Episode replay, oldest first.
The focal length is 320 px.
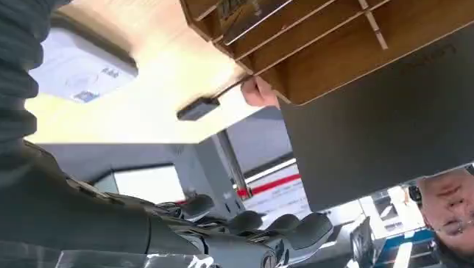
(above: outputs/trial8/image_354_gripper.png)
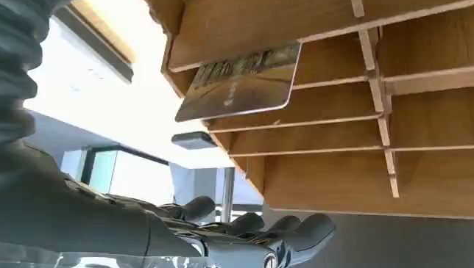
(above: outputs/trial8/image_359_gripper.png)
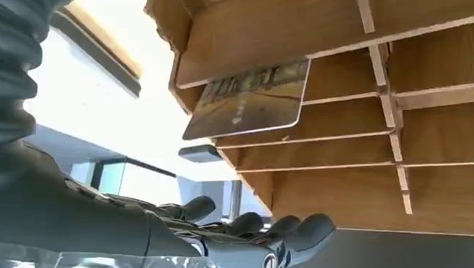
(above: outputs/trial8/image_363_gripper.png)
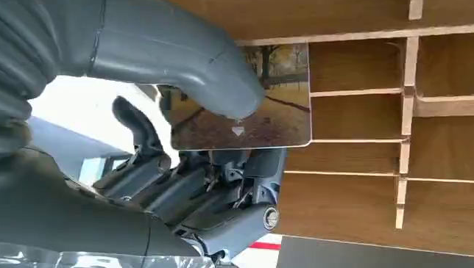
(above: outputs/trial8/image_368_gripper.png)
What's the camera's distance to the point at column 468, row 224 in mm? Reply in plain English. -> The point at column 468, row 224 appears at a camera distance of 184 mm.
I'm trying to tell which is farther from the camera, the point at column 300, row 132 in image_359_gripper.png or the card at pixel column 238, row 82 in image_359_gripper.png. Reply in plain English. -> Of the pair the point at column 300, row 132 in image_359_gripper.png and the card at pixel column 238, row 82 in image_359_gripper.png, the one farther out is the point at column 300, row 132 in image_359_gripper.png.
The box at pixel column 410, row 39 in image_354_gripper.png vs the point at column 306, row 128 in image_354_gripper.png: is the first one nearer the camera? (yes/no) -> Yes.
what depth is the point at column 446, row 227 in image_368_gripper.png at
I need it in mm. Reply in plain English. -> The distance between the lens and the point at column 446, row 227 in image_368_gripper.png is 189 mm.
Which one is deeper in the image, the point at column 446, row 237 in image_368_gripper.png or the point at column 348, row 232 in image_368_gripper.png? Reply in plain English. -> When the point at column 348, row 232 in image_368_gripper.png and the point at column 446, row 237 in image_368_gripper.png are compared by camera distance, the farther is the point at column 348, row 232 in image_368_gripper.png.
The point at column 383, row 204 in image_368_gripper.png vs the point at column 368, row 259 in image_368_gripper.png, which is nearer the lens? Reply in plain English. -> Comparing the point at column 383, row 204 in image_368_gripper.png with the point at column 368, row 259 in image_368_gripper.png, the nearer to the camera is the point at column 383, row 204 in image_368_gripper.png.
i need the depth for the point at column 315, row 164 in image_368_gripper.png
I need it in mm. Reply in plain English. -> The camera is separated from the point at column 315, row 164 in image_368_gripper.png by 194 mm.
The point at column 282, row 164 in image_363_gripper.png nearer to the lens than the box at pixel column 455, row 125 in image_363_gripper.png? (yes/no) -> No.
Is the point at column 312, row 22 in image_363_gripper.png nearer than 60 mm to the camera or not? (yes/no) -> No.
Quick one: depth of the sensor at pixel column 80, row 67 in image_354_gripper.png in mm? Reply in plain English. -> The distance between the camera and the sensor at pixel column 80, row 67 in image_354_gripper.png comes out to 324 mm.
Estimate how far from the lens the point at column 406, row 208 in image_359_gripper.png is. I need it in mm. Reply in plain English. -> The point at column 406, row 208 in image_359_gripper.png has a depth from the camera of 197 mm.
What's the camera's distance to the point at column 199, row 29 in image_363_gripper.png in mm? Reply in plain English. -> The distance between the lens and the point at column 199, row 29 in image_363_gripper.png is 180 mm.
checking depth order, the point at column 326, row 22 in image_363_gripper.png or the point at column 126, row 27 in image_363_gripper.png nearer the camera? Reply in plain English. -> Of the point at column 326, row 22 in image_363_gripper.png and the point at column 126, row 27 in image_363_gripper.png, the one in front from the camera's view is the point at column 326, row 22 in image_363_gripper.png.
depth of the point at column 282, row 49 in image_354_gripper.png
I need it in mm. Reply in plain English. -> The range from the camera to the point at column 282, row 49 in image_354_gripper.png is 262 mm.
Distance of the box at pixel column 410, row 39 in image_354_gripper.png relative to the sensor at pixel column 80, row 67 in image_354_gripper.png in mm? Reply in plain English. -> distance from the sensor at pixel column 80, row 67 in image_354_gripper.png to the box at pixel column 410, row 39 in image_354_gripper.png is roughly 308 mm
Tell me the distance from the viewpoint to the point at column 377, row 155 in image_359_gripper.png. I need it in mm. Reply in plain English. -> The point at column 377, row 155 in image_359_gripper.png has a depth from the camera of 221 mm.
